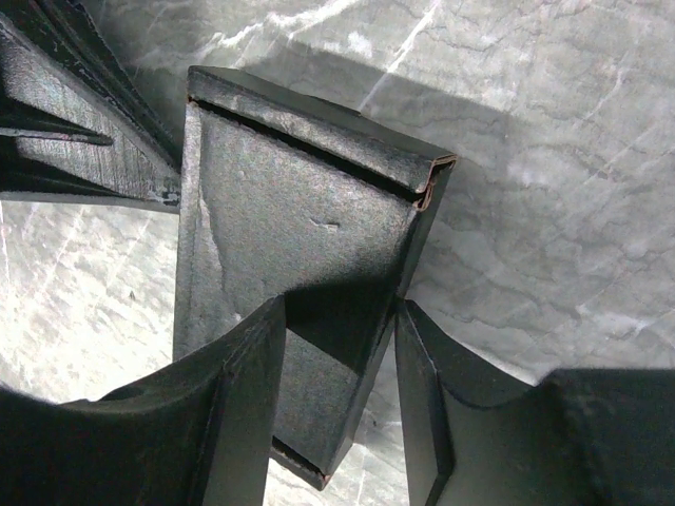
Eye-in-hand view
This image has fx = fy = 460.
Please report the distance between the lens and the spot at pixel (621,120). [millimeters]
Close to 104 millimeters.
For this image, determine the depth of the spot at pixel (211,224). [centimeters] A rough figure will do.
Roughly 15 centimeters.
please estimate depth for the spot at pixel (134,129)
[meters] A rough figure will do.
Its depth is about 0.16 meters.
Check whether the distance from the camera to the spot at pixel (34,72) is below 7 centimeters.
No.
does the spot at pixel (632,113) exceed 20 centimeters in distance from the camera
No.
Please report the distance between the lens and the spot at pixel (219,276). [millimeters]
158 millimeters.
